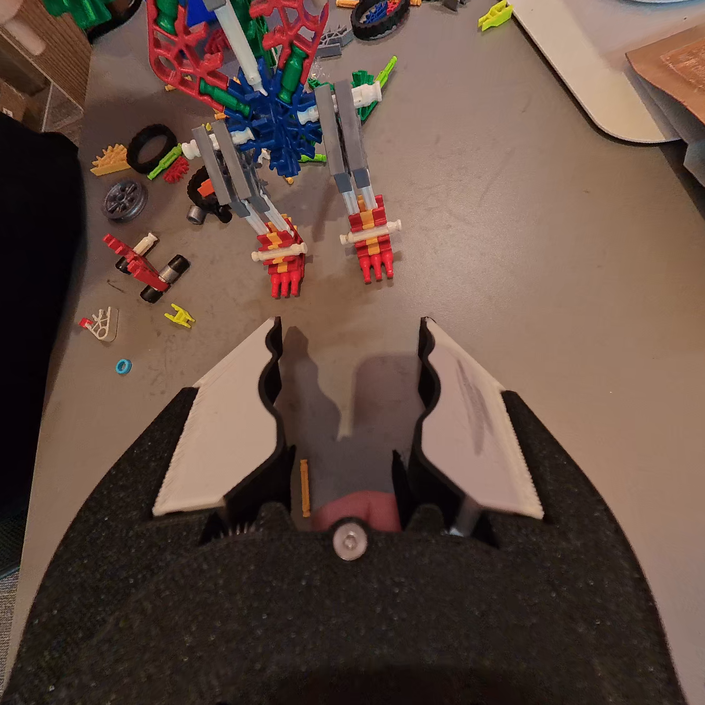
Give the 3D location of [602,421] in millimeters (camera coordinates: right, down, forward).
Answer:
(105, 29, 124)

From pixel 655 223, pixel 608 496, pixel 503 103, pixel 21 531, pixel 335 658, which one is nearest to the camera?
pixel 335 658

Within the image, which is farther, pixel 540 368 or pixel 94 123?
pixel 94 123

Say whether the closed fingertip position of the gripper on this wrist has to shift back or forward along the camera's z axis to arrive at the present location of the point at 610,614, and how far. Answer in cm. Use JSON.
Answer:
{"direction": "back", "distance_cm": 10.6}

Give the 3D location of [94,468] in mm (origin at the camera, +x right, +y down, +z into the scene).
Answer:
(-158, 71, 181)

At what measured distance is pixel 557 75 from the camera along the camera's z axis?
172 millimetres

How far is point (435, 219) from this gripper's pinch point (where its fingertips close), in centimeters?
7.9

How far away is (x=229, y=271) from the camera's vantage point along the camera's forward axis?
0.196 metres

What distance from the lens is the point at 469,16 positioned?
20.0 cm

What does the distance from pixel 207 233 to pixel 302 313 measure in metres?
0.103

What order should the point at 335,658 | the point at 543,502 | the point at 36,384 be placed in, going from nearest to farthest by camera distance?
1. the point at 335,658
2. the point at 543,502
3. the point at 36,384

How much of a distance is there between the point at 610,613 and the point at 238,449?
0.075m

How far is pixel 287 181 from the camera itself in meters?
0.199

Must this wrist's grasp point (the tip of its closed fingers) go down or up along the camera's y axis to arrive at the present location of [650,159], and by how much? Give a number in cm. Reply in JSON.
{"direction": "up", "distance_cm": 8.0}

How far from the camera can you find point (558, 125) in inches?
6.45

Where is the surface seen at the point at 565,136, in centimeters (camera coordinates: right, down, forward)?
(11.6, -11.8, 16.1)

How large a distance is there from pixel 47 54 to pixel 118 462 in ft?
2.987

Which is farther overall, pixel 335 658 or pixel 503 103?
pixel 503 103

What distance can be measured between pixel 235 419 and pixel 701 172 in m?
0.222

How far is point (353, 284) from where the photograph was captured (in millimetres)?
171

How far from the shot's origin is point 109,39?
0.318m

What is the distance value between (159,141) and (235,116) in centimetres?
20.0

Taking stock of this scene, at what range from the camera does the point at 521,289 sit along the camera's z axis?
0.146 metres

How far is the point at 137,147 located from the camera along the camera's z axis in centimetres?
25.0

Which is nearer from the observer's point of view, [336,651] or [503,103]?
[336,651]

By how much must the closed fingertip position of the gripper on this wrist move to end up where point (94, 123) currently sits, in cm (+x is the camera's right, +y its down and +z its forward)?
(-24.6, -20.4, 13.0)

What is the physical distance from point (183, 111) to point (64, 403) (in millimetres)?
252
